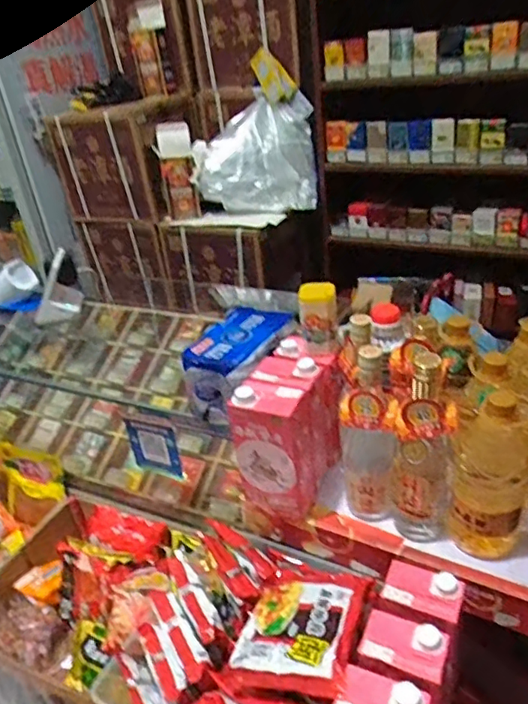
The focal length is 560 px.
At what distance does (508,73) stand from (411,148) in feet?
0.995

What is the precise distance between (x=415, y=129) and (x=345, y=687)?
1408 mm

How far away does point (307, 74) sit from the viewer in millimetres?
1581

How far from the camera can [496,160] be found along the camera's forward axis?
4.884ft

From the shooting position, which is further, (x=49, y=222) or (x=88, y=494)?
(x=49, y=222)

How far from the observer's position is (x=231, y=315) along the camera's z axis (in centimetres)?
97.3

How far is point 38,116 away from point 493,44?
1.296 metres

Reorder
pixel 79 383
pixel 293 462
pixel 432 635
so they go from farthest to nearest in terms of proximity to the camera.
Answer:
1. pixel 79 383
2. pixel 293 462
3. pixel 432 635

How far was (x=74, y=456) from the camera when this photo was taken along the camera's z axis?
125.1 cm

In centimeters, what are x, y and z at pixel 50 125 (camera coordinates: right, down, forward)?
(-66.5, -70.5, 173.8)

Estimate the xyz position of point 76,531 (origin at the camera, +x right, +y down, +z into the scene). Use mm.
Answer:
(-417, 399, 1238)

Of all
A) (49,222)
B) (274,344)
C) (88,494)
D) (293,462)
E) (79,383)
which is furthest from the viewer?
(49,222)

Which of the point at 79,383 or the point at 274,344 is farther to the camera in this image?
the point at 79,383

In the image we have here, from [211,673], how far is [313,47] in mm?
1519

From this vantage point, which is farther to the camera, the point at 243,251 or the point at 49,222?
the point at 49,222

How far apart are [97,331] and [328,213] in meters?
0.803

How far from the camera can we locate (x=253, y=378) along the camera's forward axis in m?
0.790

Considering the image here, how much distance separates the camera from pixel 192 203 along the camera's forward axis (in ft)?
5.525

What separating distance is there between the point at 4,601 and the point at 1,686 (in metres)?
0.436

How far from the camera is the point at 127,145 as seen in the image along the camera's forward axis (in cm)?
160.4

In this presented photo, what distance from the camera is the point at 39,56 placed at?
5.485 ft

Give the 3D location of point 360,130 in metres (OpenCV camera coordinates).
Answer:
(0.277, -0.636, 1.604)

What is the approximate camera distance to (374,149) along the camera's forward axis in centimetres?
162.2
